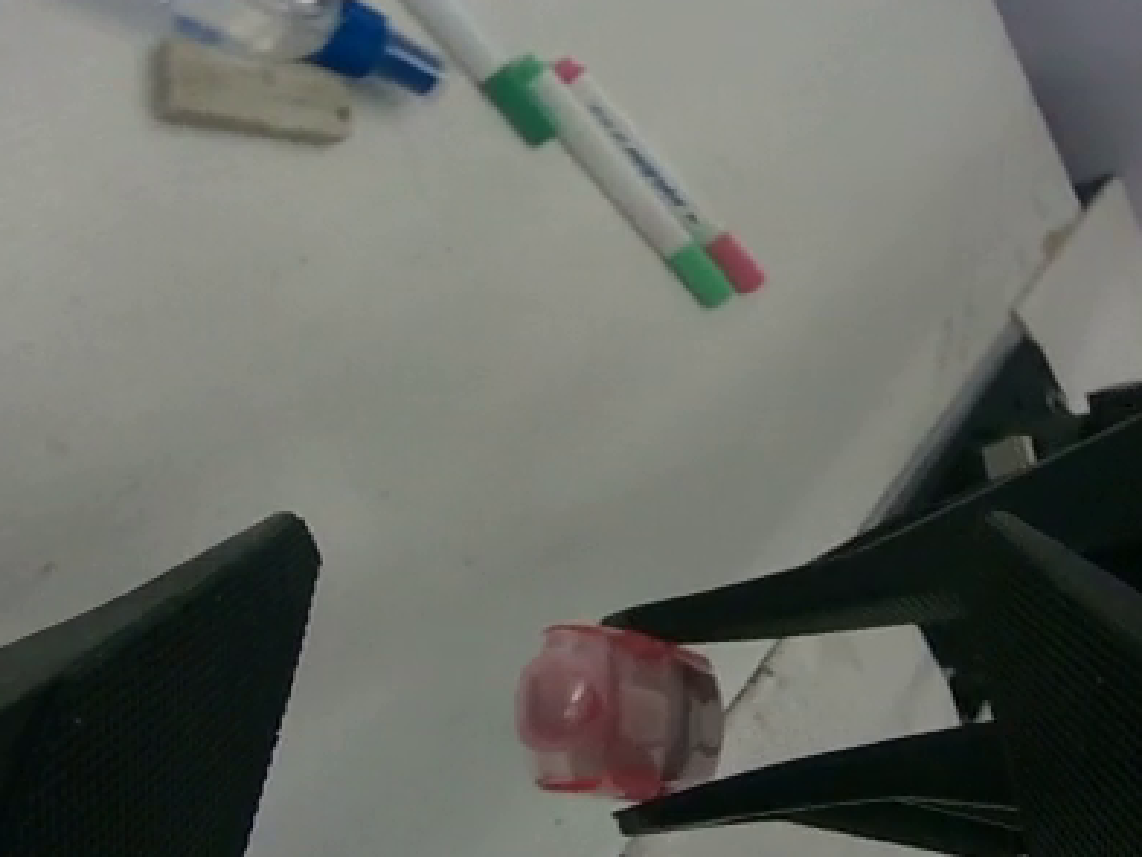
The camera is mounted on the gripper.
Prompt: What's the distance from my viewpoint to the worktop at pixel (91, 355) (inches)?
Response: About 11.3 inches.

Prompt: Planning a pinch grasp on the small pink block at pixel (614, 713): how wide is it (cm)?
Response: About 2.5 centimetres.

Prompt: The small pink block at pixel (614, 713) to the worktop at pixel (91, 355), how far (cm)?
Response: About 19.6 centimetres.

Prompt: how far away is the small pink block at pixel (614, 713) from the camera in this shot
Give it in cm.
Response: About 16.5 centimetres.

